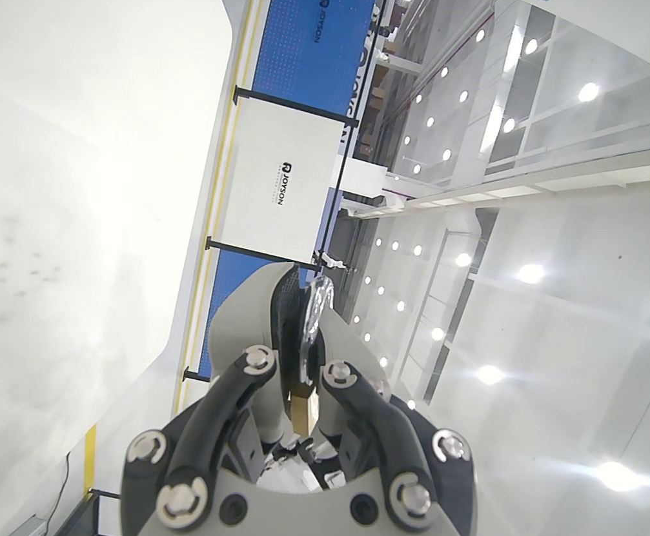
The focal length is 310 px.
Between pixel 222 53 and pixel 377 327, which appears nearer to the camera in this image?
pixel 222 53

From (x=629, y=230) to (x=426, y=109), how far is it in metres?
8.402

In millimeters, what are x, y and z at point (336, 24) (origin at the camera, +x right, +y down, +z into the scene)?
(96, -2036, 2690)

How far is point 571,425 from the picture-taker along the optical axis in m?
6.305

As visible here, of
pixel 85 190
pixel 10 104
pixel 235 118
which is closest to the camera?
pixel 10 104

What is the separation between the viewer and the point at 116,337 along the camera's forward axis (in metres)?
0.382

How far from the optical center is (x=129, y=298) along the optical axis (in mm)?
390

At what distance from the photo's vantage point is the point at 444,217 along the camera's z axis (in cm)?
1077.1

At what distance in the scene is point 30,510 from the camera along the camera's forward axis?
111.9cm

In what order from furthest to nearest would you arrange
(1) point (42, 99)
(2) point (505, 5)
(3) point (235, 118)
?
1. (2) point (505, 5)
2. (3) point (235, 118)
3. (1) point (42, 99)

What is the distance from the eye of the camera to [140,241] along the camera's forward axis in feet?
1.260

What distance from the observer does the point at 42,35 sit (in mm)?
176

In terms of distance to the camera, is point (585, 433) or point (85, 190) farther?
point (585, 433)

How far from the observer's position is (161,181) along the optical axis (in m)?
0.401

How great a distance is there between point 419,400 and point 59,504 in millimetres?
9872

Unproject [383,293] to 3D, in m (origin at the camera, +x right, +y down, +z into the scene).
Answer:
(2.250, 0.984, 12.106)

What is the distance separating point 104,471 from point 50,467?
2235 millimetres

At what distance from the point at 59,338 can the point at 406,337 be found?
1098.3 centimetres

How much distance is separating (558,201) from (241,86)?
7993 millimetres

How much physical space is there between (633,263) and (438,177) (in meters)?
6.304

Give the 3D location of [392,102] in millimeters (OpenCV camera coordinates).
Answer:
(2772, -6863, 13443)

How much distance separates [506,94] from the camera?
29.845 feet

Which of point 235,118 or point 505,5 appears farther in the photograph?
point 505,5
